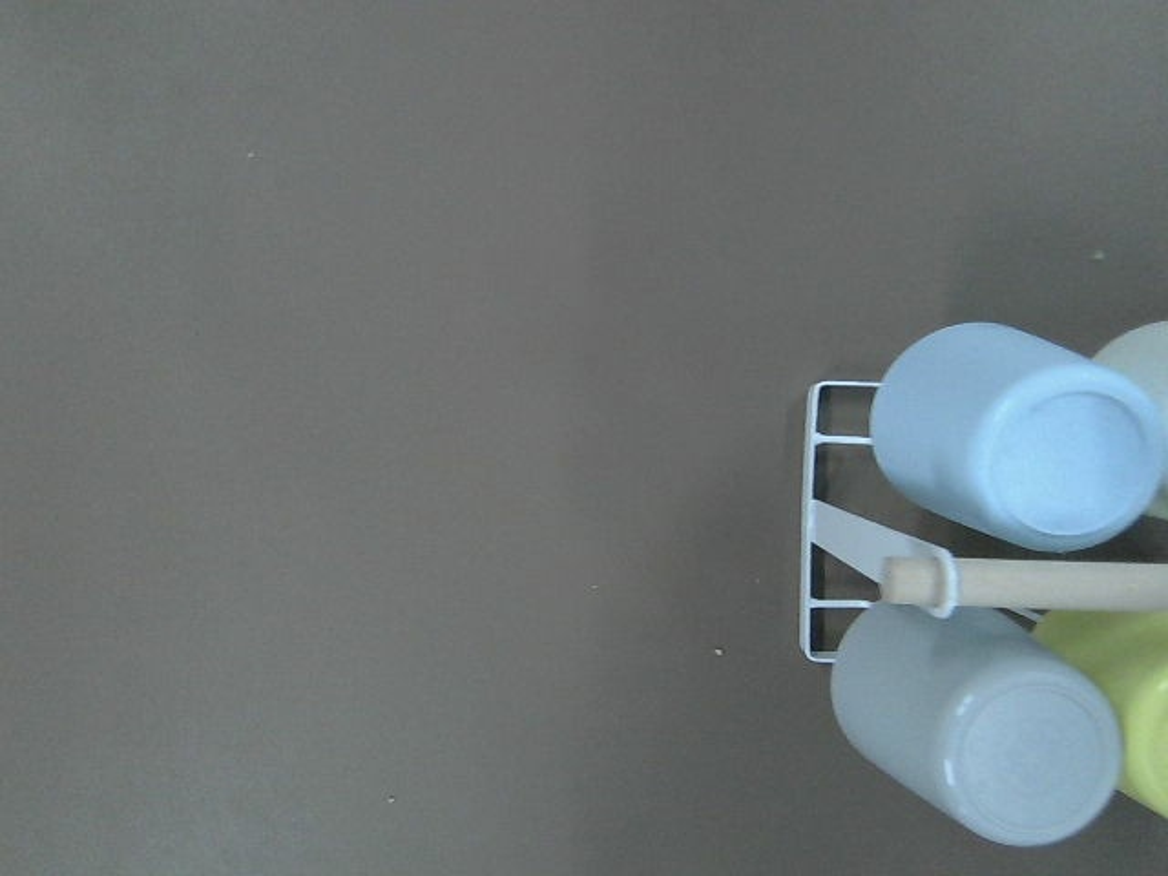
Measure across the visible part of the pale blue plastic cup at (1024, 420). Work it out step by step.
Physical span ≈ 6.2 cm
Edges: (980, 532), (1054, 346)
Apparent span = √((1054 − 980)² + (532 − 346)²) = 200 px
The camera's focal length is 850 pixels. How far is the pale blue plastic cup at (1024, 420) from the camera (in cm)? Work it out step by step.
Distance from the camera = focal length × physical span / apparent span = 850 × 6.2 / 200 = 26.4 cm
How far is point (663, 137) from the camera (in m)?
0.407
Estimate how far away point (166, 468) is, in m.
0.421
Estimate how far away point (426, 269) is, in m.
0.414
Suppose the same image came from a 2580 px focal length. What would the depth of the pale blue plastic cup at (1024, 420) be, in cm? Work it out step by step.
Distance from the camera = focal length × physical span / apparent span = 2580 × 6.2 / 200 = 80.0 cm
